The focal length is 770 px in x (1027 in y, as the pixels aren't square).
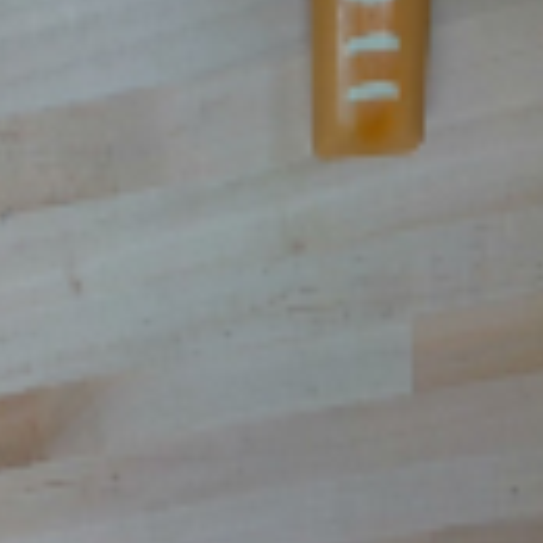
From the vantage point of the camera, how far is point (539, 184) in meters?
0.339

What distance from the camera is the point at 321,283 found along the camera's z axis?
1.163 feet

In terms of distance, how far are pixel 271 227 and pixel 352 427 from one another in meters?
0.092

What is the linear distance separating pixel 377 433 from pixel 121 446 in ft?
0.418

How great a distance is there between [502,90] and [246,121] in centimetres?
10.7

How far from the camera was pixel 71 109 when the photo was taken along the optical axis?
321mm

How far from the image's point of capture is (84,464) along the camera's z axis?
0.388 metres

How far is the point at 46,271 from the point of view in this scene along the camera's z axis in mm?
348

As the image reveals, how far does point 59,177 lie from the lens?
13.06 inches

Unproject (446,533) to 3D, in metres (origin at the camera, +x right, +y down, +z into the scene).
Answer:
(0.091, 0.102, 0.410)

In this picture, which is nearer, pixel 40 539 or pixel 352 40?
pixel 352 40

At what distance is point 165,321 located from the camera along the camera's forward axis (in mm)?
359

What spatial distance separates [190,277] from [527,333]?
0.158 metres

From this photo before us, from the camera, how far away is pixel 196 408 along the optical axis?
1.240 feet

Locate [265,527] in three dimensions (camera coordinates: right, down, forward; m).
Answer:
(-0.003, 0.100, 0.407)

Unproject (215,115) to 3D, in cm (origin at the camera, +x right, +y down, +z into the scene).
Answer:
(-2.4, -4.9, 32.4)

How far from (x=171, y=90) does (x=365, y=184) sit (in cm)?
8.9

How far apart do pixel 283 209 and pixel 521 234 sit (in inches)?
4.16

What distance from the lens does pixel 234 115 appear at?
0.324 metres
